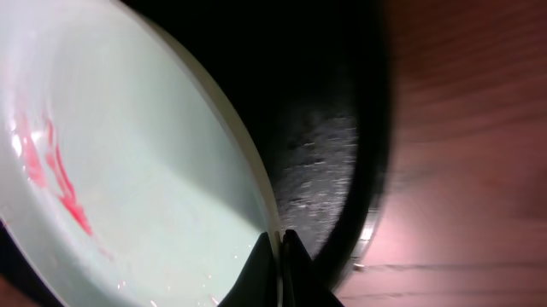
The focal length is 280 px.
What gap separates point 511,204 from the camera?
14.1cm

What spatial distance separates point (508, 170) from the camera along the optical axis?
0.14 meters

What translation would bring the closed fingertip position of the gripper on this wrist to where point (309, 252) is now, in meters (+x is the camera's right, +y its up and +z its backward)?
(0.025, -0.030, -0.084)

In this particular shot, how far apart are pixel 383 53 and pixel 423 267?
126mm

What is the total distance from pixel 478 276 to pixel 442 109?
100 mm

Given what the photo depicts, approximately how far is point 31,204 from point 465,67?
0.735 feet

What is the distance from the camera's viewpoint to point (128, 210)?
126mm

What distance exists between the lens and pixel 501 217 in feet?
0.47

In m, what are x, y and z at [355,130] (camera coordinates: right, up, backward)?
(0.046, 0.012, -0.149)

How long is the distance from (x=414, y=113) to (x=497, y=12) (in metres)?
0.05

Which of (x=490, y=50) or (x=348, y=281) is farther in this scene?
(x=348, y=281)

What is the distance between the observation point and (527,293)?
0.500 ft

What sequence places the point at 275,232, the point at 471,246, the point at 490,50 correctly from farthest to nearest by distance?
the point at 471,246 → the point at 490,50 → the point at 275,232

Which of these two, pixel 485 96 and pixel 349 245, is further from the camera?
pixel 349 245

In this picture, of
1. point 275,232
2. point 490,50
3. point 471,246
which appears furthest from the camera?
point 471,246

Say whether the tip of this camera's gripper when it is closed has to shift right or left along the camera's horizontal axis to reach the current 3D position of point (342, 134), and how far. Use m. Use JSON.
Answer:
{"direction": "right", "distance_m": 0.039}

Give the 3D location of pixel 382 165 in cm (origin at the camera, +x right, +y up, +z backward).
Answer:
(6.1, -0.7, -15.1)

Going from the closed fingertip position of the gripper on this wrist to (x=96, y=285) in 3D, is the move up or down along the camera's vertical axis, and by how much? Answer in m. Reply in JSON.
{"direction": "down", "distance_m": 0.035}

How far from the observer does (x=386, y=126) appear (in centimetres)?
14.5

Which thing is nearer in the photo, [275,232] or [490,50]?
[275,232]

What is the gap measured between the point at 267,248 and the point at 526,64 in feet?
0.46

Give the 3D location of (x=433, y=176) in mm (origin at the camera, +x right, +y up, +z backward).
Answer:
(86, -13, -146)

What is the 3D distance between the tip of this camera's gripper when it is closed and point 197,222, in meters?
0.04

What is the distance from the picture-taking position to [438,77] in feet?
0.43

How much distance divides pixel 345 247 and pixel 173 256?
0.336 feet

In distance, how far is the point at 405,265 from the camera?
0.17m

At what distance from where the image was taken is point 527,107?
0.13 meters
